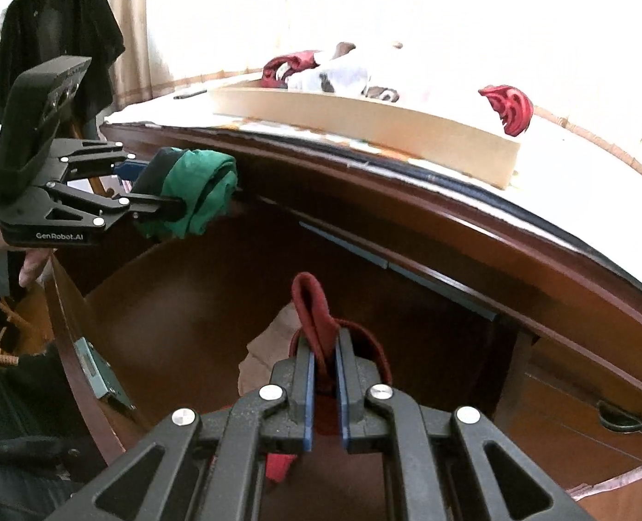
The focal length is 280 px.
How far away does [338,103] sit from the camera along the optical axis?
0.547 feet

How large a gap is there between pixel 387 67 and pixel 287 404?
0.282 metres

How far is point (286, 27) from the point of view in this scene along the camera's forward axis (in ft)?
1.887

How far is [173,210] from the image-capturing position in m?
0.177

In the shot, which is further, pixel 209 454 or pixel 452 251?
pixel 452 251

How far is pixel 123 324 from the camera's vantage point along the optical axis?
0.227 meters

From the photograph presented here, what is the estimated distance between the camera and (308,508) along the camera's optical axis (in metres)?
0.134

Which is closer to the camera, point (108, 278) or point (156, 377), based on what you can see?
point (156, 377)

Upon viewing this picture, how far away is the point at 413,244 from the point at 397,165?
4.3 cm

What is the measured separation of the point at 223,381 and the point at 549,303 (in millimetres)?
223

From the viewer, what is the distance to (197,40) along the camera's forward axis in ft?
2.330

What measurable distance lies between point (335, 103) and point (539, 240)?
0.146 metres

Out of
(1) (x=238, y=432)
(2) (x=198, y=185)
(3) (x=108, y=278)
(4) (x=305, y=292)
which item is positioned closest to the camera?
(1) (x=238, y=432)

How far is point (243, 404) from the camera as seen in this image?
7.1cm

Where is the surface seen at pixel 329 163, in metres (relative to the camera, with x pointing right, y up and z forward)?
(0.005, 0.055, 0.153)

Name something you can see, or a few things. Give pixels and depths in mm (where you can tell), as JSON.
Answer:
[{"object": "green roll", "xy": [197, 197]}, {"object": "dark red garment", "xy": [508, 107], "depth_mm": 162}, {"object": "black garment", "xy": [56, 38]}]

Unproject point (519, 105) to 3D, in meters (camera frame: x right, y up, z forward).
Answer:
(0.155, 0.122, 0.157)

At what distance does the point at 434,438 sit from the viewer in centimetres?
6.3
